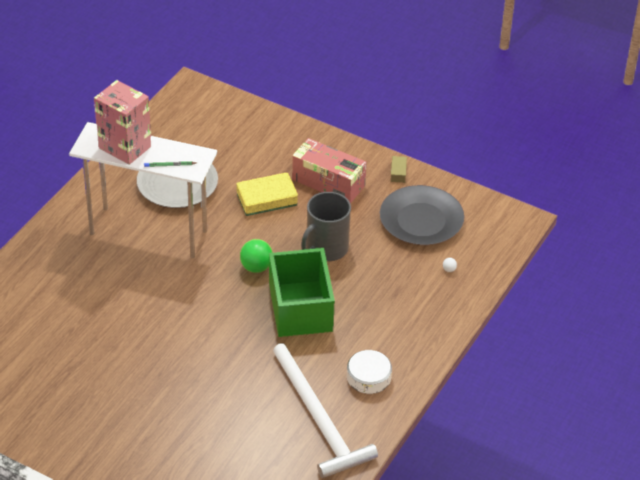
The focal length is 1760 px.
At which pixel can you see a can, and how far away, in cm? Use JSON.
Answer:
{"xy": [369, 372], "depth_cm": 330.0}

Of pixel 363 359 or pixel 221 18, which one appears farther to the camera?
pixel 221 18

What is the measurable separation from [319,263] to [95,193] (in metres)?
0.53

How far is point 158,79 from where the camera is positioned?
5047 mm

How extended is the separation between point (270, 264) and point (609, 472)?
1.13m

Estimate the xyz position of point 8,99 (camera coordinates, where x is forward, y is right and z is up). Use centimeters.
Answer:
(497.0, -88.1, 39.7)

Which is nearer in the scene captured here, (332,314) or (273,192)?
(332,314)

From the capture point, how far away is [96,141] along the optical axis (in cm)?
345.7

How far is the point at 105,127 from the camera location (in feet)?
11.10

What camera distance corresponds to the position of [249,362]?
3.36 meters

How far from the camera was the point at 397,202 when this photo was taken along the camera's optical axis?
3.66 m

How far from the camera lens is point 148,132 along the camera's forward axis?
341.5cm

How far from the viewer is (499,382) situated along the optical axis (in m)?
4.27

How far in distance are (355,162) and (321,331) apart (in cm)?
42.5

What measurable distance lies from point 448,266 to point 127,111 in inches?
28.16

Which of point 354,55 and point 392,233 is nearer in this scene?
point 392,233

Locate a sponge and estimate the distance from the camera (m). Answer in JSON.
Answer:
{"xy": [267, 194], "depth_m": 3.638}

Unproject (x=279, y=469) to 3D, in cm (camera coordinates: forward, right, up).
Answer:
(317.8, -7.3, -41.5)

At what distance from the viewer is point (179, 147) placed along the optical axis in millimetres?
3450
